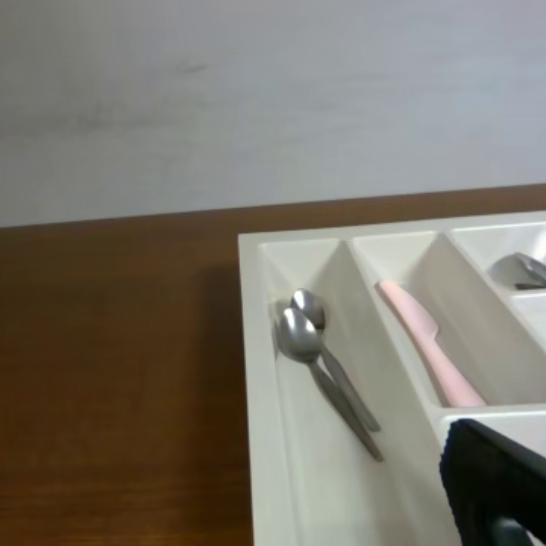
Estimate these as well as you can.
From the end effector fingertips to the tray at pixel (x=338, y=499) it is 20.3 cm.
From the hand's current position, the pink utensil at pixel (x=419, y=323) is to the right.
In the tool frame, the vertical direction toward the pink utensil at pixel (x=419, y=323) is down.
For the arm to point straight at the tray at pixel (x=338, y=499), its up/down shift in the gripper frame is 15.4 cm down.
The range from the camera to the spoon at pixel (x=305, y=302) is 38.7 cm.
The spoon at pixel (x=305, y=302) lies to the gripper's right.
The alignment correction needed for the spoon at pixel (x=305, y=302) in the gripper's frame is 7.2 cm right and 11.8 cm down.
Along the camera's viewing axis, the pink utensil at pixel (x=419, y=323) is 38.1 cm out.
